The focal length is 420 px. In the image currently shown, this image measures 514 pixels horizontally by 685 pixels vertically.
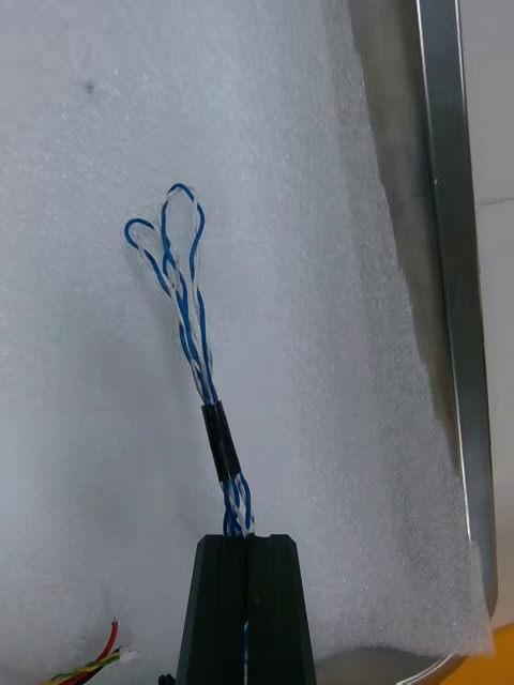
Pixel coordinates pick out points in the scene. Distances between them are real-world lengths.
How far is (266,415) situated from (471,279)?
89 mm

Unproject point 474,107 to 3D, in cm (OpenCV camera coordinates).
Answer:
(7.5, -7.7, 13.7)

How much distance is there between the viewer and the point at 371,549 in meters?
0.166

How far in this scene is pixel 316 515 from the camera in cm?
15.7

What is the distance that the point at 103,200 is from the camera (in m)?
0.117

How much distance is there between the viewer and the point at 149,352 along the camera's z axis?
0.426 feet

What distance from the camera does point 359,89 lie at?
0.124 m

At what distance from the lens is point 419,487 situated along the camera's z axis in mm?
157

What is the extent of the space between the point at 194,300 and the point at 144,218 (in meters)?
0.027

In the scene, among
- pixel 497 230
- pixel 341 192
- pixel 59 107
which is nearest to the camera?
pixel 59 107

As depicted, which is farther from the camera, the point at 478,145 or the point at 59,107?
the point at 478,145

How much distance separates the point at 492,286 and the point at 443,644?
13.6 cm

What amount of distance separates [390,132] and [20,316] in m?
0.124

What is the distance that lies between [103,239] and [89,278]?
0.039 ft

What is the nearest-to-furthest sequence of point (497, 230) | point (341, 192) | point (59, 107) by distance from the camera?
1. point (59, 107)
2. point (341, 192)
3. point (497, 230)

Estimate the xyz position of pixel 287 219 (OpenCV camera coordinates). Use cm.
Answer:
(1.2, -3.7, 12.9)

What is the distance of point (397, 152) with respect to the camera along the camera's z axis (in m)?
0.133

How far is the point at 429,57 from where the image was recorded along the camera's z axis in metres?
0.128

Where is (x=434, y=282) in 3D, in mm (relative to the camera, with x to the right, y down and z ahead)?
(65, -21, 148)

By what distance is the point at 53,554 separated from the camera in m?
0.139

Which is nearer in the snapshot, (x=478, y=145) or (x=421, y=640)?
(x=478, y=145)

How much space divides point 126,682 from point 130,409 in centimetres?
11.0

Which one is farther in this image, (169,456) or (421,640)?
(421,640)
